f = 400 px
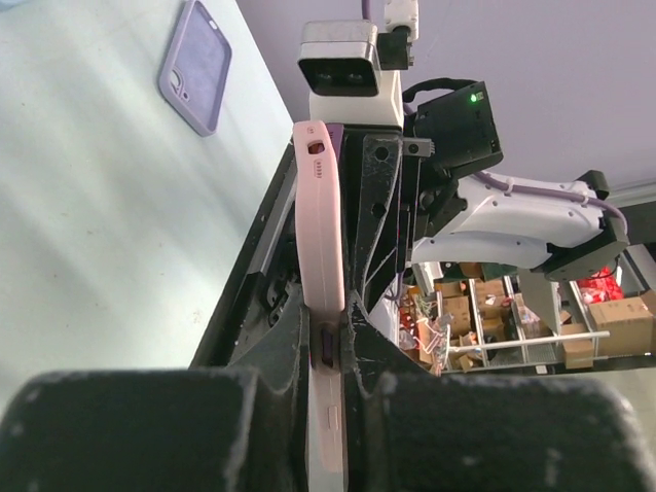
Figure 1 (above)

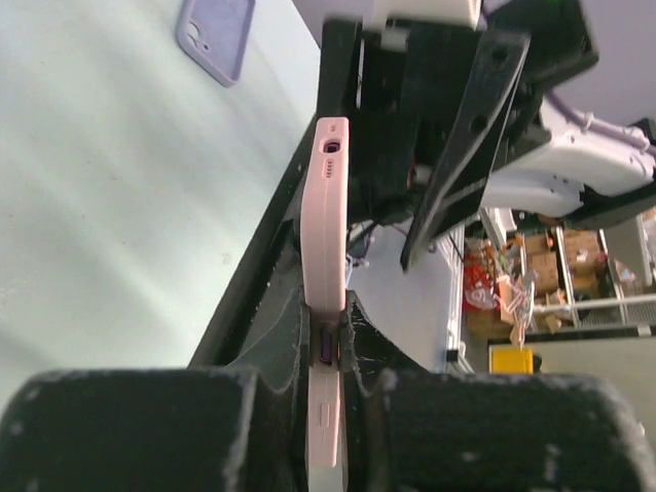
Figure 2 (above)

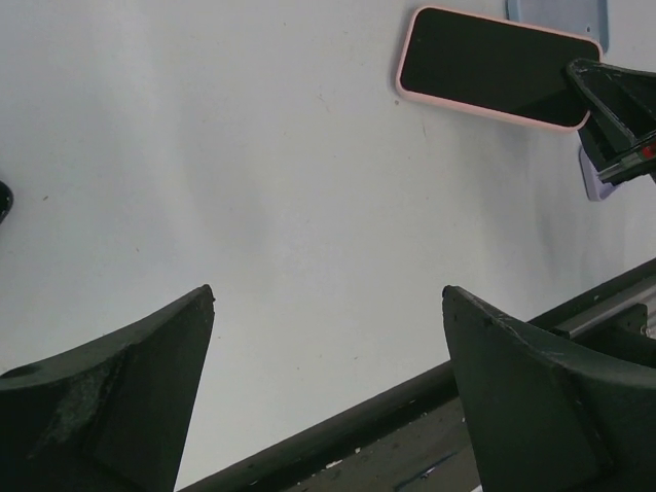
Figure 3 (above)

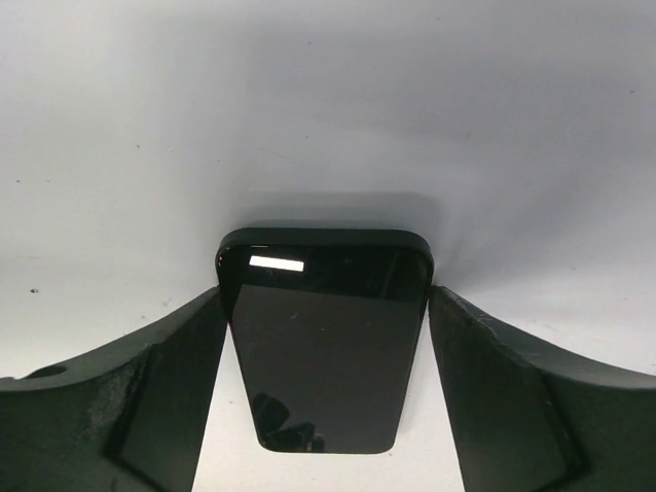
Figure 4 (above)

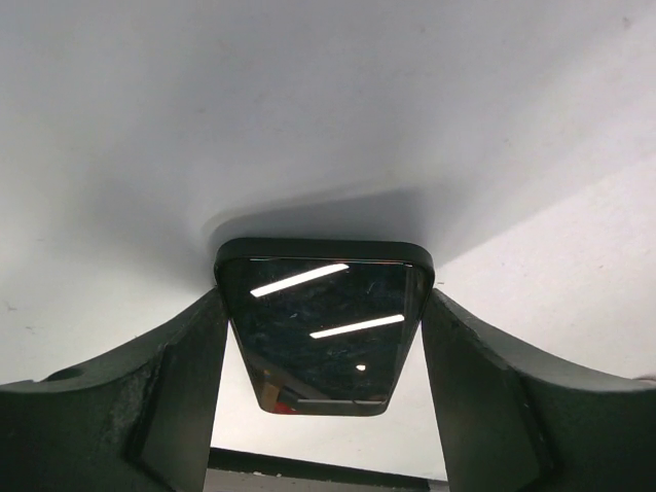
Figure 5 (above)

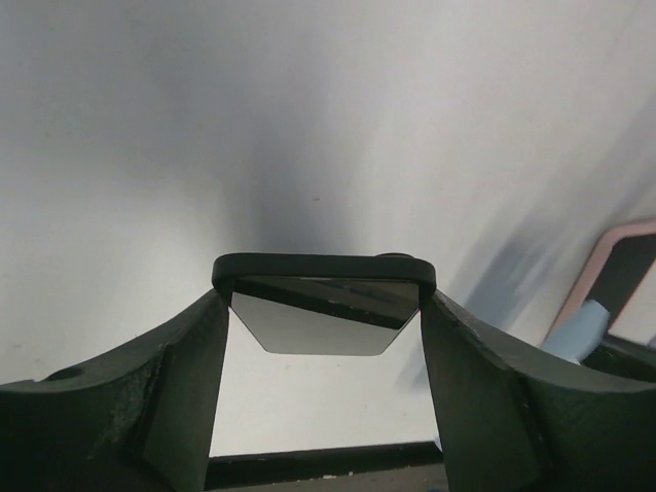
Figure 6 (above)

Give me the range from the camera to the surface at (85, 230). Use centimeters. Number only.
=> 17.1
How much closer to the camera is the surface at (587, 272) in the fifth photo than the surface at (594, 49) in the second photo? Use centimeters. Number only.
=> 7.2
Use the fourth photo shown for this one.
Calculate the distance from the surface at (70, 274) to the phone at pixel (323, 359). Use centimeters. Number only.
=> 9.8
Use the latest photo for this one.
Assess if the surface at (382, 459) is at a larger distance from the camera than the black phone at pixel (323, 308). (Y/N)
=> Y
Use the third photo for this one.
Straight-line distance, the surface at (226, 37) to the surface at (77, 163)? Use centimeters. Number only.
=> 12.2
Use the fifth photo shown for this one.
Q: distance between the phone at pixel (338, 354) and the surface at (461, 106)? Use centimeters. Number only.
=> 9.9
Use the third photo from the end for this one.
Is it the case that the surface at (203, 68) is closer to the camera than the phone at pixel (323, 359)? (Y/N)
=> Y
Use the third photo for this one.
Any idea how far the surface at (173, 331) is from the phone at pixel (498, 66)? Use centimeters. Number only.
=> 31.4
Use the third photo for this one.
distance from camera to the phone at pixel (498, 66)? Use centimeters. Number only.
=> 31.3
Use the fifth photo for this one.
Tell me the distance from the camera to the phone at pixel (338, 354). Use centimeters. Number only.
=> 15.6
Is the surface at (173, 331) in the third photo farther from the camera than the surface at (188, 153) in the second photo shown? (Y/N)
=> N
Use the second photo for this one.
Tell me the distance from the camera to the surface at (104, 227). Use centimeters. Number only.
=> 29.2
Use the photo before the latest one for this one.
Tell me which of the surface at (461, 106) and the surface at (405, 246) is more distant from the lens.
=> surface at (405, 246)
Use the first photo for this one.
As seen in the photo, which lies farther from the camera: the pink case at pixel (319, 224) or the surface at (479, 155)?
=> surface at (479, 155)
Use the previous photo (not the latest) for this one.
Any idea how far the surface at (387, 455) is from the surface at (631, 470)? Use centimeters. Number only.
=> 37.4
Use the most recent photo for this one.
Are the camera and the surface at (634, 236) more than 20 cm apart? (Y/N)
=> Y
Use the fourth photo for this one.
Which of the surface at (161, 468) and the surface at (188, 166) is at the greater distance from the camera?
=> surface at (188, 166)
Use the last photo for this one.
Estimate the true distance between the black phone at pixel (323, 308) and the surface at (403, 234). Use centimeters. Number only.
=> 11.0
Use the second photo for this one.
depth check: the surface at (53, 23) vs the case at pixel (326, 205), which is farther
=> surface at (53, 23)
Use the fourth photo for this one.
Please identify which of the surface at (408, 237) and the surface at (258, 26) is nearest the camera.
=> surface at (258, 26)
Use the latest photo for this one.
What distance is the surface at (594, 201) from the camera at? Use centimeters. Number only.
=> 28.8
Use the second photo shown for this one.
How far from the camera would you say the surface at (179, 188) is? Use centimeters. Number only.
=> 35.6
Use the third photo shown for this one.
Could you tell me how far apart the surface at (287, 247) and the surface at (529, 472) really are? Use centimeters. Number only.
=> 23.2
